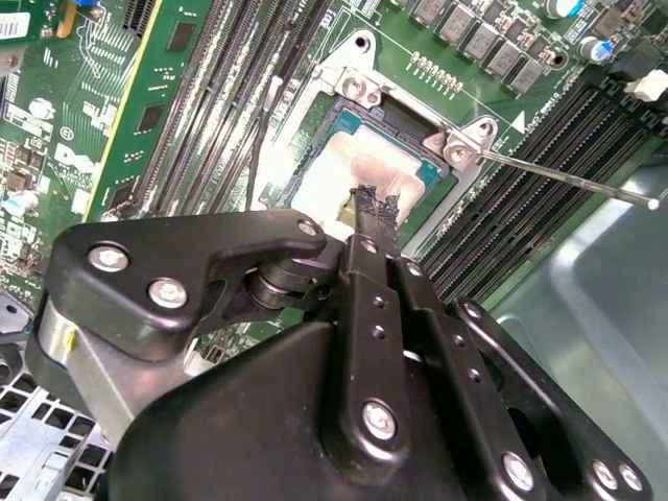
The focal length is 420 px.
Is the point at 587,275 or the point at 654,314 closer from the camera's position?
the point at 654,314

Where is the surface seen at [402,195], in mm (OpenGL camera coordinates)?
(27, 21, -161)

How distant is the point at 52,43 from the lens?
5.73 inches

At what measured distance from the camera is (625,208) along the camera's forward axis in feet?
0.55

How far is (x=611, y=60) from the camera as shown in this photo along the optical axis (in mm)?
142

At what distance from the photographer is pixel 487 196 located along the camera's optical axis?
0.17 metres

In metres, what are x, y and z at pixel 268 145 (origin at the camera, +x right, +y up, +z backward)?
(-0.025, 0.040, -0.161)

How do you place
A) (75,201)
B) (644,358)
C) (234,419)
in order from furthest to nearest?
(75,201)
(644,358)
(234,419)

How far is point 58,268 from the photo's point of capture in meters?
0.07

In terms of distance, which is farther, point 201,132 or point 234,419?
point 201,132

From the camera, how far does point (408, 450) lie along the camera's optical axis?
61 millimetres

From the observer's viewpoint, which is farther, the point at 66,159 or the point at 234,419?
the point at 66,159

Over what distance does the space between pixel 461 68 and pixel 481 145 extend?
30 mm

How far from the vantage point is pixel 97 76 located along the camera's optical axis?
5.95 inches

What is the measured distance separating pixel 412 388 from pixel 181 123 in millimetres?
127

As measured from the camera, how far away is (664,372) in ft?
0.41

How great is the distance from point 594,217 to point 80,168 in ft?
0.71

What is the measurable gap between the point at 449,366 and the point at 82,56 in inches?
6.31

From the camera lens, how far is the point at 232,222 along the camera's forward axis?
0.324 feet

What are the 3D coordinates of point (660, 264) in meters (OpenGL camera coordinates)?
(0.114, -0.006, -0.143)

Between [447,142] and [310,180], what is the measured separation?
0.05 m

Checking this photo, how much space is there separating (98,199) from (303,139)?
0.08 m

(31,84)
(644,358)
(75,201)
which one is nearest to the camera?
(644,358)
